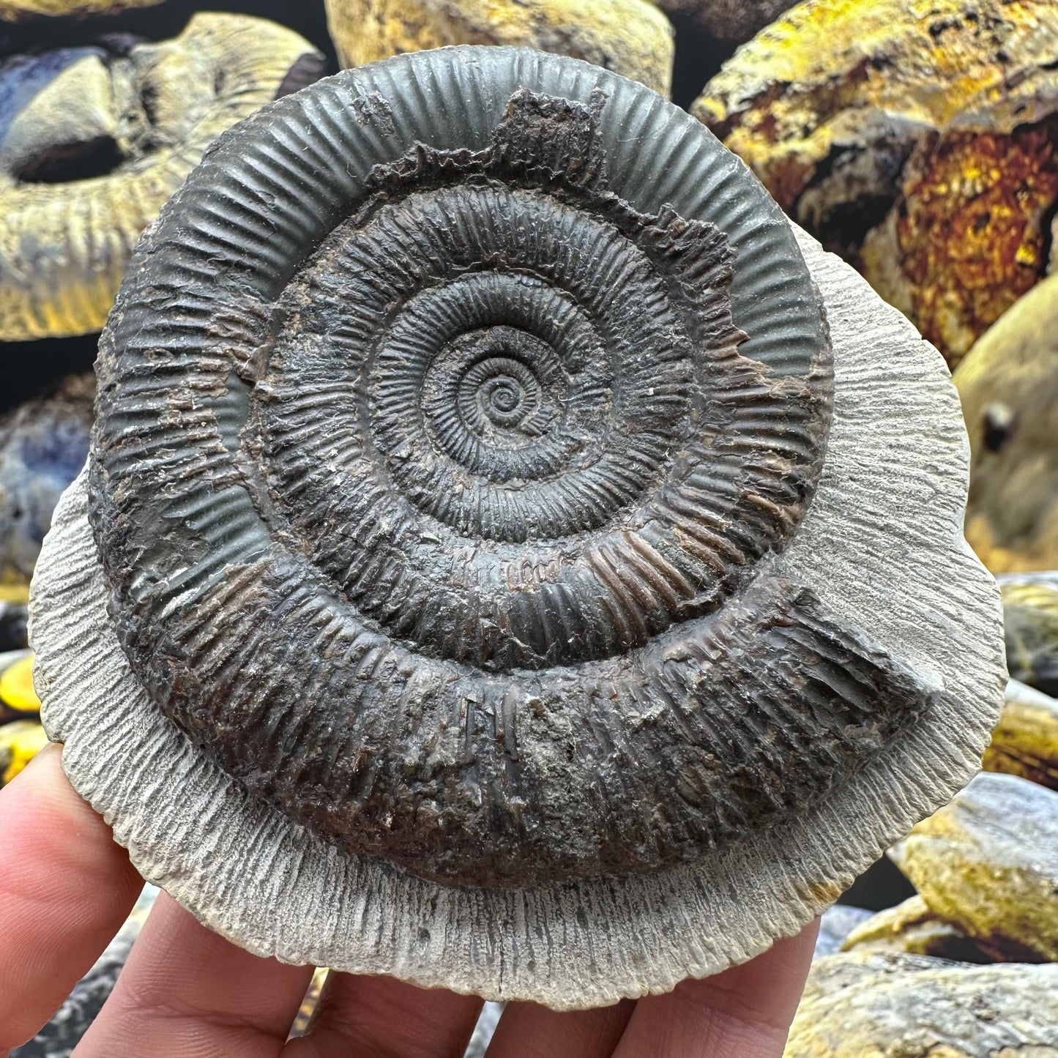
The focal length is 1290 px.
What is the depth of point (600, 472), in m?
0.127
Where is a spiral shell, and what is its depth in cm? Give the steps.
Pixel: (499, 544)
Opposite edges: (270, 107), (714, 966)
Apparent span = sqrt((714 - 270)^2 + (966 - 107)^2) = 967 px
True span: about 9.6 cm
Distance from the camera = focal length * true span / apparent span = 1290 * 9.6 / 967 = 12.8 cm
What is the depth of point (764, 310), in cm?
13.1
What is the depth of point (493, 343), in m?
0.130
